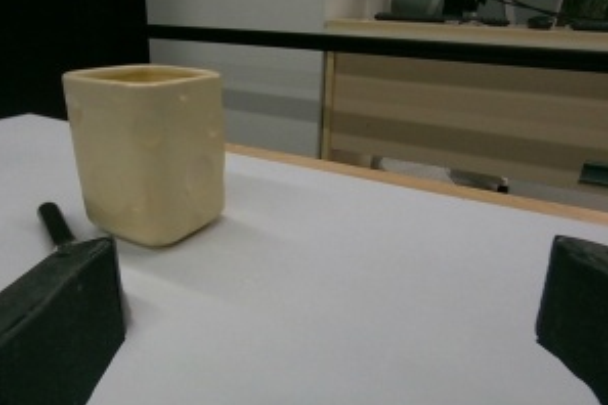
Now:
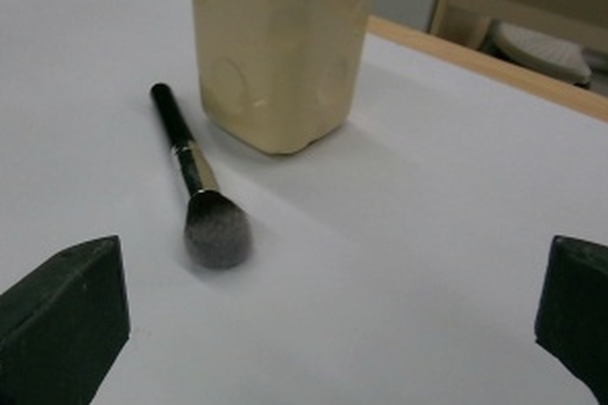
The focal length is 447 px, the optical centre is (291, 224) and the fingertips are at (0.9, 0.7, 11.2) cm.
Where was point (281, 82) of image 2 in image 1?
[150, 176]
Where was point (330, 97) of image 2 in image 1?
[200, 189]
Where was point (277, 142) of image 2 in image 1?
[156, 233]
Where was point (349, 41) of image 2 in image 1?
[207, 142]
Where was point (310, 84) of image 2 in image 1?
[177, 178]
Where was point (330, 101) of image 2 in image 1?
[200, 193]
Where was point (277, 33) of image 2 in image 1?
[139, 138]
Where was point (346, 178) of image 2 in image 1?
[225, 257]
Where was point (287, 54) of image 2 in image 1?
[151, 154]
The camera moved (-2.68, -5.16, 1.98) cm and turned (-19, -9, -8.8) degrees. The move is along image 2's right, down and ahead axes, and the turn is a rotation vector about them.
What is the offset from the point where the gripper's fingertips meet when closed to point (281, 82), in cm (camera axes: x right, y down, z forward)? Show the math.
In image 1: (150, 176)
Lens distortion: small
With the camera's turn undone = (150, 176) rotated by (19, 9, 8.8) degrees = (235, 2)
Shift in y = 2 - 82 = -80 px
Pixels from centre = 2 - 224 = -222 px
Depth = (focal length * move down - pixels from centre * move ahead) / shift = (447 * (-5.16) - (-222) * 1.98) / (-80) = (-2306.52 - (-439.56)) / (-80) = -1866.96 / (-80) = 23.3 cm
Right of the camera = (x - centre x) * depth / focal length = (281 - 291) * 23.3 / 447 = -0.5 cm
Down from the camera = (y - centre y) * depth / focal length = (82 - 224) * 23.3 / 447 = -7.4 cm
From the fingertips = (right, down, depth) - fingertips = (-0.5, -7.4, 23.3) - (0.9, 0.7, 11.2) = (-1.4, -8.1, 12.1) cm
If I closed now, would that point be between the fingertips? no
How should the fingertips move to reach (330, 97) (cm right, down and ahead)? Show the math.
In image 1: (200, 189)
Lens distortion: small
With the camera's turn undone = (200, 189) rotated by (19, 9, 8.8) degrees = (286, 23)
Shift in y = 23 - 97 = -74 px
Pixels from centre = 23 - 224 = -201 px
Depth = (focal length * move down - pixels from centre * move ahead) / shift = (447 * (-5.16) - (-201) * 1.98) / (-74) = (-2306.52 - (-397.98)) / (-74) = -1908.54 / (-74) = 25.8 cm
Right of the camera = (x - centre x) * depth / focal length = (330 - 291) * 25.8 / 447 = 2.3 cm
Down from the camera = (y - centre y) * depth / focal length = (97 - 224) * 25.8 / 447 = -7.3 cm
From the fingertips = (right, down, depth) - fingertips = (2.3, -7.3, 25.8) - (0.9, 0.7, 11.2) = (1.4, -8.0, 14.6) cm
If I closed now, would that point be between the fingertips? no
